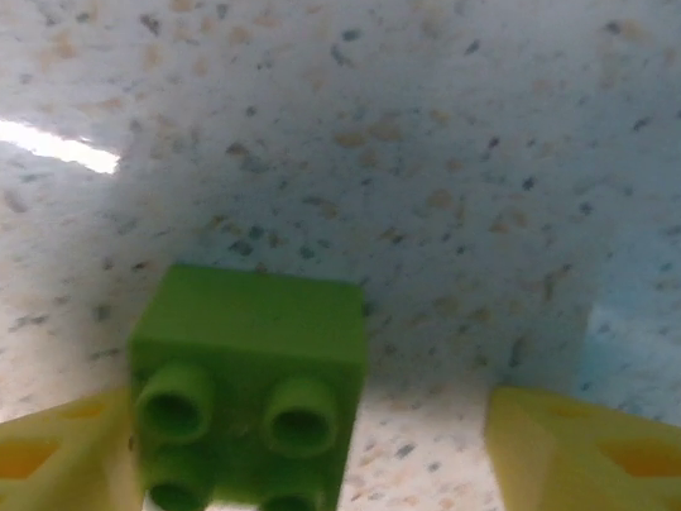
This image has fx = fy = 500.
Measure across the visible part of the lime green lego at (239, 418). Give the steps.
Real size ≈ 3.5 cm
Edge pixels: (231, 500), (255, 273)
Size in pixels = √((255 − 231)² + (500 − 273)²) = 228 px
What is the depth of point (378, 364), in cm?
8.7
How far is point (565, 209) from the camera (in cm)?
7.3
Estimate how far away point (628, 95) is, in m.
0.07
